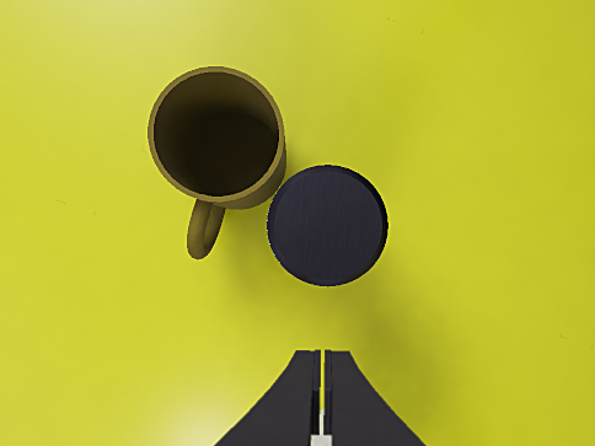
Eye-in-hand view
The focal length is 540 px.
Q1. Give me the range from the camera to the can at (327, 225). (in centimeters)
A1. 28.9 centimeters

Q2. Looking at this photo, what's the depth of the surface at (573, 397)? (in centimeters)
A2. 41.1 centimeters

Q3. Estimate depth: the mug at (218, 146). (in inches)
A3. 16.1 inches

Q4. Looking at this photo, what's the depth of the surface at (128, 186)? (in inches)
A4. 16.2 inches

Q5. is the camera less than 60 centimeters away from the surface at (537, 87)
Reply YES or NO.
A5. YES

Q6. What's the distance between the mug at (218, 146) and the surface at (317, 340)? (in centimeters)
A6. 16.3 centimeters

